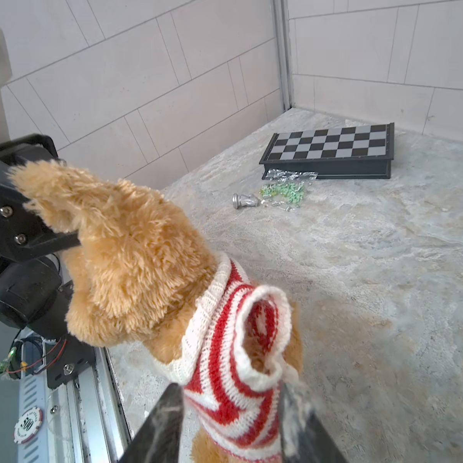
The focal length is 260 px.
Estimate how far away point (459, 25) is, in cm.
43.6
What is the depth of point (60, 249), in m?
0.185
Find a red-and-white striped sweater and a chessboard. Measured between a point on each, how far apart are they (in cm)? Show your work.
Red-and-white striped sweater: at (232, 394), depth ≈ 12.6 cm
Chessboard: at (348, 151), depth ≈ 50.0 cm
Difference across the image ≈ 33.4 cm
Depth difference = 50.0 - 12.6 = 37.4 cm
Total distance = sqrt(difference across the image^2 + depth difference^2) = sqrt(33.4^2 + 37.4^2) = 50.1 cm
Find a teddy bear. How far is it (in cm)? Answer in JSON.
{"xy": [166, 293], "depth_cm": 15.0}
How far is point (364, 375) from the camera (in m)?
0.290
